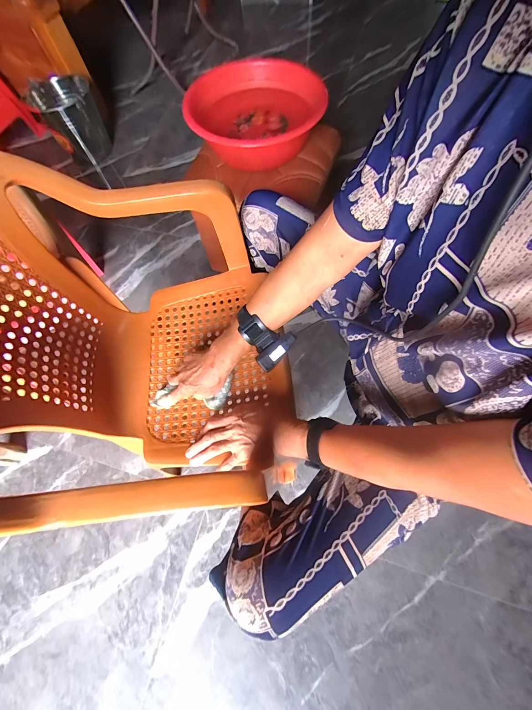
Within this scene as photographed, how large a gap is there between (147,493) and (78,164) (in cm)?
172.2

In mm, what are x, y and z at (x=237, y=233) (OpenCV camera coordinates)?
(-53, -223, 521)

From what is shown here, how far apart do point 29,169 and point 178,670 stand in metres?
0.944

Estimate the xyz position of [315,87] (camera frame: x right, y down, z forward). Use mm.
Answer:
(116, -625, 665)

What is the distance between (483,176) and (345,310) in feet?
1.048

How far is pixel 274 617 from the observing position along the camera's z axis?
32.2cm

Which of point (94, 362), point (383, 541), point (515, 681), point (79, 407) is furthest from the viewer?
point (515, 681)

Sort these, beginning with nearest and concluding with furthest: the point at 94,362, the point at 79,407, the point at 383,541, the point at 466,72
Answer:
the point at 466,72 < the point at 383,541 < the point at 79,407 < the point at 94,362

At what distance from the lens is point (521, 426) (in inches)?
7.86

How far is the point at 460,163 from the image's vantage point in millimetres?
206

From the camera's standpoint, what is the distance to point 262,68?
675 millimetres

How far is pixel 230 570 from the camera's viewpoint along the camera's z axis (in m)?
0.372

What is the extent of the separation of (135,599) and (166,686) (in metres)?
0.169

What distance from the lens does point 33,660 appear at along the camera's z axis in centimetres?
62.3

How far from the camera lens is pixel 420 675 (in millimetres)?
575

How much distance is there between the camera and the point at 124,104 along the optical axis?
4.956 feet

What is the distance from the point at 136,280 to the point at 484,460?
1067 mm

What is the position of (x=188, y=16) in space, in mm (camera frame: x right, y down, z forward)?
(-429, -1871, 1574)

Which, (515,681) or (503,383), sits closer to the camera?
(503,383)

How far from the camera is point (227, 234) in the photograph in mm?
512

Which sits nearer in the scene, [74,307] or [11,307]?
[11,307]

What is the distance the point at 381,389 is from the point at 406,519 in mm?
175

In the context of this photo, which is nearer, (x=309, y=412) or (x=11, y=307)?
(x=11, y=307)
